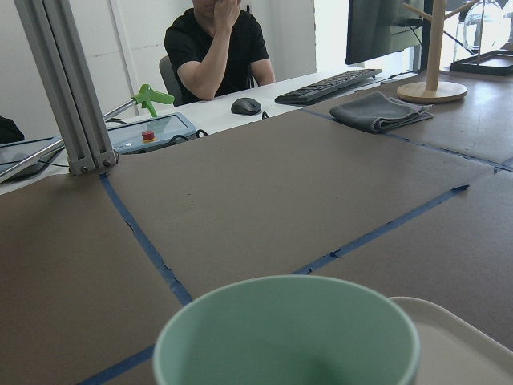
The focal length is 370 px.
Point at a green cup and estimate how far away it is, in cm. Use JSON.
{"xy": [276, 329], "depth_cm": 16.5}
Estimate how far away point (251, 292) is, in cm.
16.1
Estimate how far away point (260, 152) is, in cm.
57.4
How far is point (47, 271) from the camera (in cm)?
35.7
